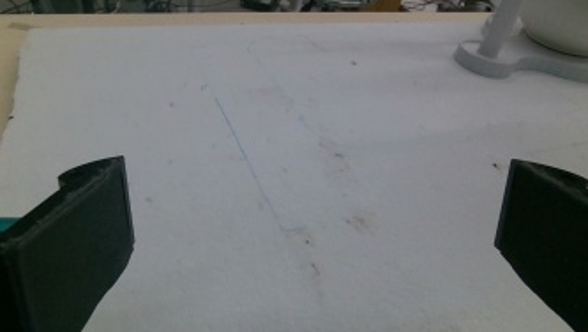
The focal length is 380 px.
Question: Determine whether the white bowl-shaped cup at (x=587, y=0) is positioned at a distance of less than 97 cm from the camera.
Answer: yes

Question: Is the spot at pixel (x=585, y=22) at a shallower depth than the spot at pixel (x=188, y=4)?
Answer: yes

Question: If you stretched a string from the spot at pixel (x=447, y=264) straight to the white bowl-shaped cup at (x=587, y=0), how long would it be? A rough figure will do. Use a full sentence.
Answer: Measured in 3D, the distance from the spot at pixel (x=447, y=264) to the white bowl-shaped cup at (x=587, y=0) is 35 cm.

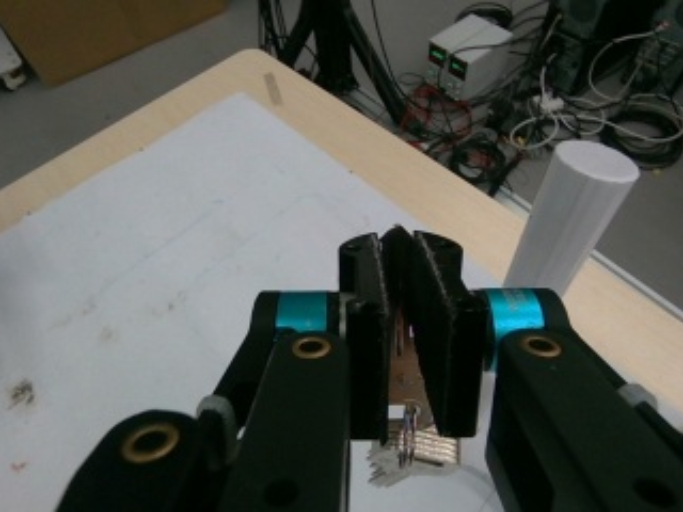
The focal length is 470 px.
Question: Determine whether the white ribbed upright post at (x=573, y=214) is positioned at a distance of less than 5 cm from the camera.
Answer: no

Question: Is the spot at pixel (x=515, y=131) at a shallower depth than the spot at pixel (x=304, y=190)?
Answer: no

Question: If you stretched a string from the white ribbed upright post at (x=573, y=214) straight to the spot at pixel (x=105, y=26), how long would it be? A rough figure will do. Use a full sentence.
Answer: Measured in 3D, the distance from the white ribbed upright post at (x=573, y=214) to the spot at pixel (x=105, y=26) is 202 cm.

